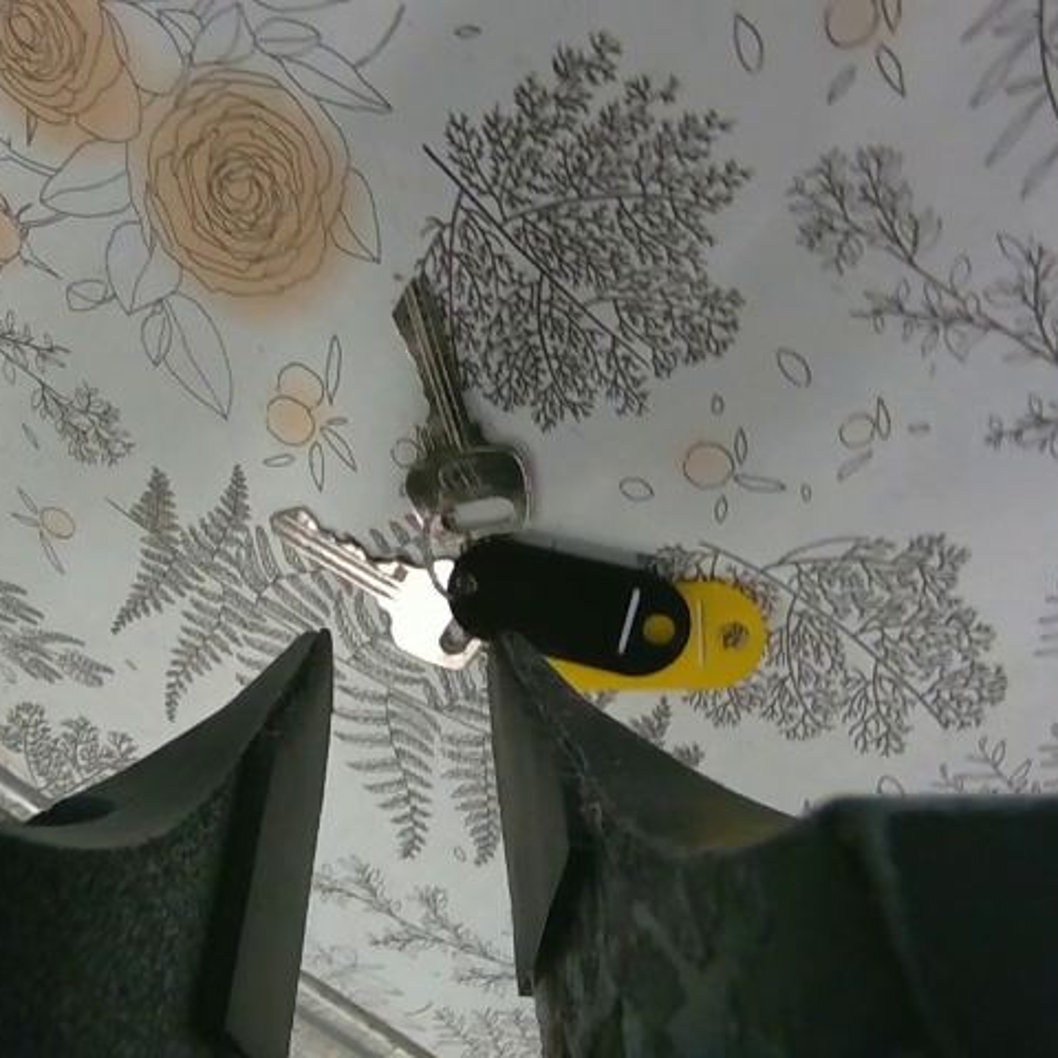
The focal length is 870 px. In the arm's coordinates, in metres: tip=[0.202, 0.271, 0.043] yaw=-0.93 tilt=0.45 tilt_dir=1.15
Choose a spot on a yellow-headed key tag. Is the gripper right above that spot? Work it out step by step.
Yellow-headed key tag: pixel (724, 651)
Where the gripper would land: (450, 555)
Error right in the picture ≈ 0.056 m
Error up in the picture ≈ -0.014 m
Picture right, in the arm's axes = (cos(yaw), sin(yaw)) = (cos(-0.93), sin(-0.93)) = (0.598, -0.802)
Picture up, in the arm's axes = (-sin(yaw), cos(yaw)) = (0.802, 0.598)
Move = error right × picture right + error up × picture up = 0.056 × (0.598, -0.802) + (-0.014) × (0.802, 0.598) = (0.022, -0.053) m
Goal = tip + move = (0.202, 0.271) + (0.022, -0.053) = (0.224, 0.218) m
Length of the move = √(0.022² + (-0.053)²) = 0.057 m
Lined up (within 0.02 m)? 0.057 ≥ 0.02, so no
